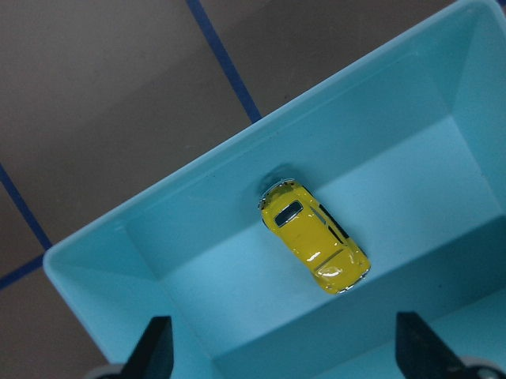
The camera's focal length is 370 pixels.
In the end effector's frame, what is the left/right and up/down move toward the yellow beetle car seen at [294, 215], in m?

right by 0.018, up by 0.027

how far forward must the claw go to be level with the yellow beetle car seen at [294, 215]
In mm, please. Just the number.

128

